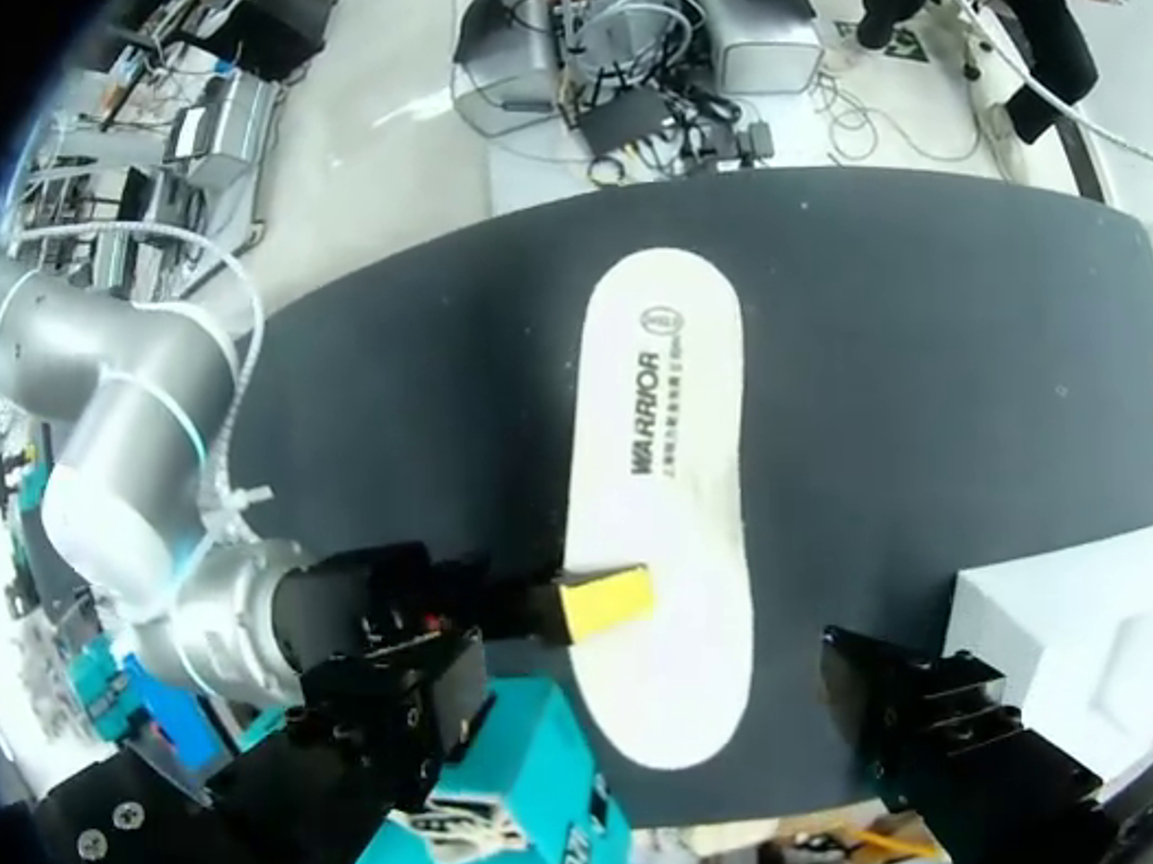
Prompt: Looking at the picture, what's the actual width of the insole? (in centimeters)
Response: about 7 cm

